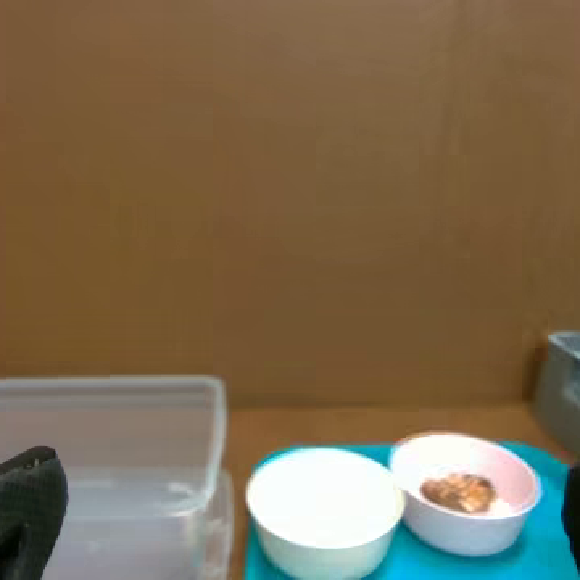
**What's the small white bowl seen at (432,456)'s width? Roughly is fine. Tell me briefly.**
The real-world width of the small white bowl seen at (432,456) is close to 11 cm.

